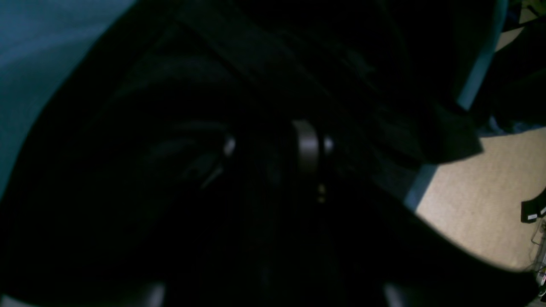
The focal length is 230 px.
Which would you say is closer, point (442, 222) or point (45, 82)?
point (45, 82)

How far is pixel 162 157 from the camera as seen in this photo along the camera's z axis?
0.398 feet

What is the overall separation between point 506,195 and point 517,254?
1.020ft

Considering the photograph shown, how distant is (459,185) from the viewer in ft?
3.450

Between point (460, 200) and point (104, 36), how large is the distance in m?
1.343

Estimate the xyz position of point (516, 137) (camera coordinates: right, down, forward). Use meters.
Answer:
(1.206, -0.095, 1.149)

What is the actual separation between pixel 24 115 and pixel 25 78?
1.8cm

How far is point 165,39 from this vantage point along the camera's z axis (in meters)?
0.122

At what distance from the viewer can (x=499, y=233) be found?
43.54 inches

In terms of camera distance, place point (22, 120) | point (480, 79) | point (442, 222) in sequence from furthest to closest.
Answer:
point (442, 222)
point (480, 79)
point (22, 120)

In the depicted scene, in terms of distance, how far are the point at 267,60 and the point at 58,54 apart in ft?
0.346

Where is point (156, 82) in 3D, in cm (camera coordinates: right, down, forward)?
(-6.2, -3.8, 11.9)

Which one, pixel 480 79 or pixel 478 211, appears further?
pixel 478 211

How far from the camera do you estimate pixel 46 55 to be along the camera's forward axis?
11.3cm

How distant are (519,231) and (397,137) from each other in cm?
156.1

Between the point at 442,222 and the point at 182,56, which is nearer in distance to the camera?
the point at 182,56

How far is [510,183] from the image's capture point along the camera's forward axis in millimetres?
1125

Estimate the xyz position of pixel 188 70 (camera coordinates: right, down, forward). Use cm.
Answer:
(-4.7, -4.5, 12.3)

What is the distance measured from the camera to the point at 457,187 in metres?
1.050

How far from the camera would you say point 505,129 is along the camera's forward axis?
64.2 centimetres

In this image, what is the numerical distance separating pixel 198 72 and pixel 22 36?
3.36 inches

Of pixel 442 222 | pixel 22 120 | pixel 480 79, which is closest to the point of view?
pixel 22 120

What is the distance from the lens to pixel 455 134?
0.458 ft
